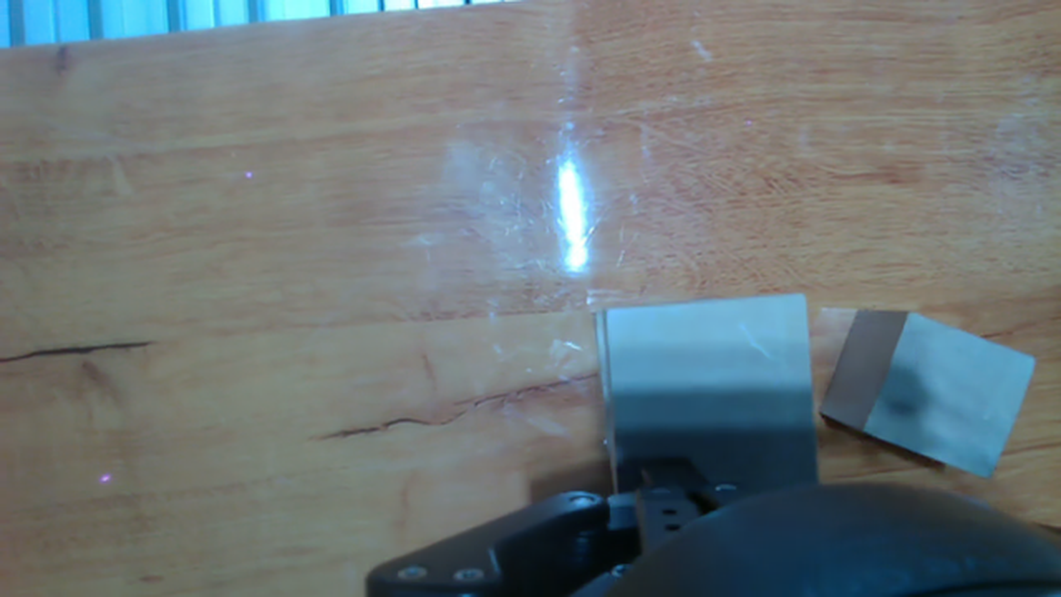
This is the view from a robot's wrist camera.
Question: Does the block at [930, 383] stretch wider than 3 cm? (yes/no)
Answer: Yes

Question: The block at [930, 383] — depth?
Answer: That's 12.9 in.

